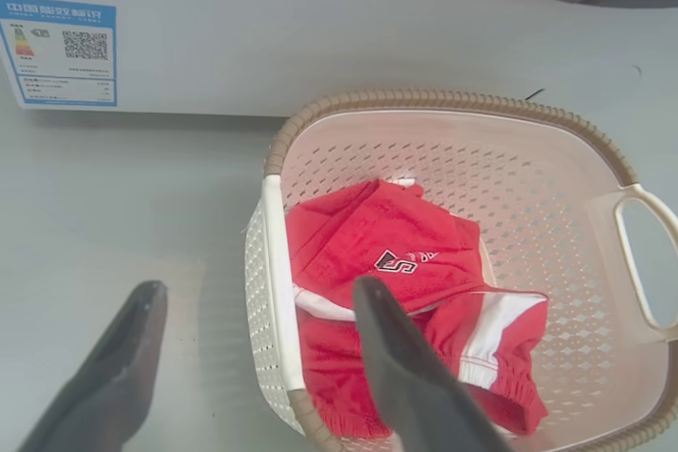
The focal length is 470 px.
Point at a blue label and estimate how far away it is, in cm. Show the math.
Position in the image: (59, 33)
Edges: (6, 49), (115, 52)
Size in pixels = sqrt((115 - 6)^2 + (52 - 49)^2) = 109 px
True size ≈ 7.1 cm
Depth = focal length * true size / size in pixels = 470 * 7.1 / 109 = 30.6 cm
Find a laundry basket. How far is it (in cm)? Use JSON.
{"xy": [512, 162], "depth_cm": 40.2}
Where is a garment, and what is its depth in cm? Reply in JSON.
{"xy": [368, 231], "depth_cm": 36.7}
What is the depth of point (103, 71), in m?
0.341
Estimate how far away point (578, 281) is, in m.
0.386
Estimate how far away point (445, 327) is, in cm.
33.6
